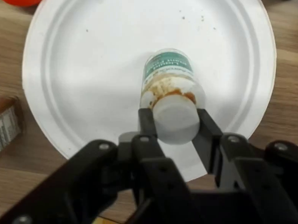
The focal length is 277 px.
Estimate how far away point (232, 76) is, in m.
0.246
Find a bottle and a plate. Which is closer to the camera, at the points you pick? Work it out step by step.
Bottle: pixel (169, 75), depth ≈ 17.6 cm
Plate: pixel (103, 42), depth ≈ 25.3 cm
Comparison: 17.6 < 25.3
Closer: bottle
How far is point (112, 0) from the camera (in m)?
0.239
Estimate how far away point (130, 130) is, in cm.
27.3
